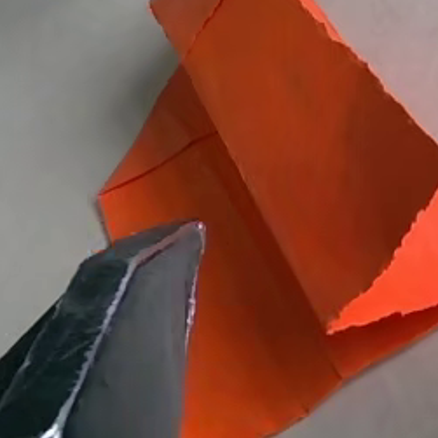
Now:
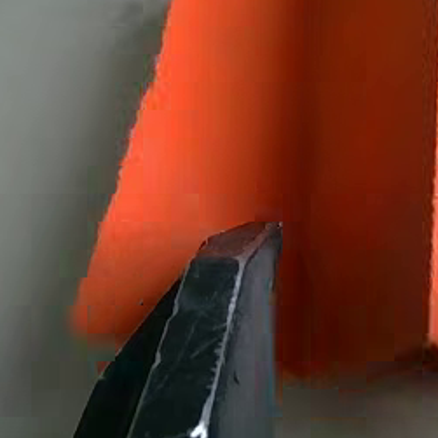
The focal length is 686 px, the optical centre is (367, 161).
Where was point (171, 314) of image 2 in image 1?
on the gripper
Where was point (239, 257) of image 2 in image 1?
on the gripper
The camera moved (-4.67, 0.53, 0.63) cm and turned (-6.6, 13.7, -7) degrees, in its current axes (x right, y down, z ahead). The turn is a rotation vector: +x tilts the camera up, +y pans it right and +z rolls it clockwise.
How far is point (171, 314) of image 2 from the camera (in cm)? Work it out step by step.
In image 1: it moves with the camera, so can't triangulate
Estimated depth ≈ 6.8 cm
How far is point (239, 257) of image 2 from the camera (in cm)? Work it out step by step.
In image 1: it moves with the camera, so can't triangulate
Estimated depth ≈ 7.7 cm
